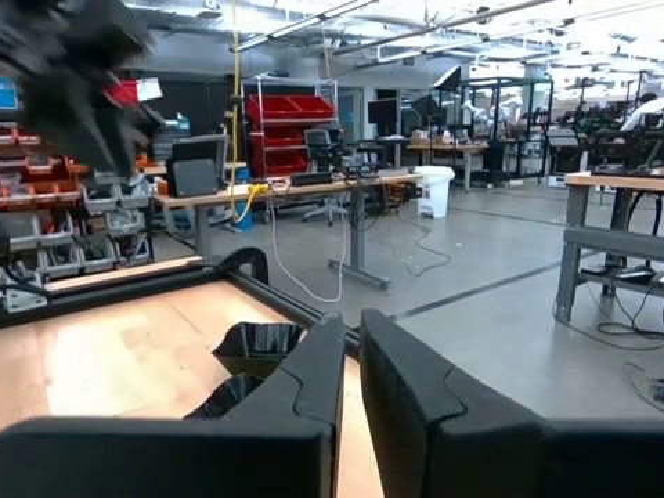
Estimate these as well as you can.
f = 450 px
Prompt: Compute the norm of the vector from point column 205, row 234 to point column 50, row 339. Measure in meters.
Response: 2.132 m

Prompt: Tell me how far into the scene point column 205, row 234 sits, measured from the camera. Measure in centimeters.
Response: 264.2 cm

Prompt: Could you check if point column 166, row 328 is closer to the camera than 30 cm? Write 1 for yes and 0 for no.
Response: 0

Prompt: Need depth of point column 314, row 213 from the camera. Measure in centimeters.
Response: 500.6 cm

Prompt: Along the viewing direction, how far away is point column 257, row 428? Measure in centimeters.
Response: 3.4 cm

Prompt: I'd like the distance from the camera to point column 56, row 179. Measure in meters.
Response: 2.050 m

